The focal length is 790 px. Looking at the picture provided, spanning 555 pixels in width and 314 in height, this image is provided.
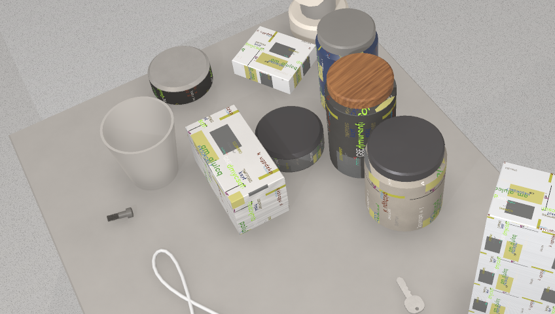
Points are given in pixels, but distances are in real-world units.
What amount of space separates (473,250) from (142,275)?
0.377 metres

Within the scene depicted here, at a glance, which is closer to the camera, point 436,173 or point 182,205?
point 436,173

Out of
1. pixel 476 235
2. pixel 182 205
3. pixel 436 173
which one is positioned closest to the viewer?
pixel 436 173

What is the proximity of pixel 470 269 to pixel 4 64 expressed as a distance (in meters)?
1.928

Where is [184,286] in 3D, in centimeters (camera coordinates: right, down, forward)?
(-10.5, 14.6, 89.0)

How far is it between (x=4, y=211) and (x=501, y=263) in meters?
1.660

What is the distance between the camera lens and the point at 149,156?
91.4 centimetres

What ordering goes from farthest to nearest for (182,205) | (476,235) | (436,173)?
(182,205)
(476,235)
(436,173)

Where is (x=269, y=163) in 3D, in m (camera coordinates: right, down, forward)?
(-0.009, 0.008, 0.902)

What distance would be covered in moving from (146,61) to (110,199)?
1.449m

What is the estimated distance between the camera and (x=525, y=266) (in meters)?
0.693

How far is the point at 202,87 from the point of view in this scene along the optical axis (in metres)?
1.053

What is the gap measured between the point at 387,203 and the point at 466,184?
0.421ft

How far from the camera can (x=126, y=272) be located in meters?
0.913

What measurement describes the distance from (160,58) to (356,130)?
33.0 cm

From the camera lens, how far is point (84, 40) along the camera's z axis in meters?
2.463

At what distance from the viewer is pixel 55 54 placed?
7.993 ft

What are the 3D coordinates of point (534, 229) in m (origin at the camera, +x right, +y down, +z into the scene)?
(0.210, 0.059, 0.646)

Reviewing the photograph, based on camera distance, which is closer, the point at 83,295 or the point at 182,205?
the point at 83,295

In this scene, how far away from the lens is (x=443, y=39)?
90.78 inches

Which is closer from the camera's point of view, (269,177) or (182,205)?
(269,177)

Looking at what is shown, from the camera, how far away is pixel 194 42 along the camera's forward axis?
240.5 centimetres

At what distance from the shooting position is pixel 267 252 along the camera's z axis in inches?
35.82
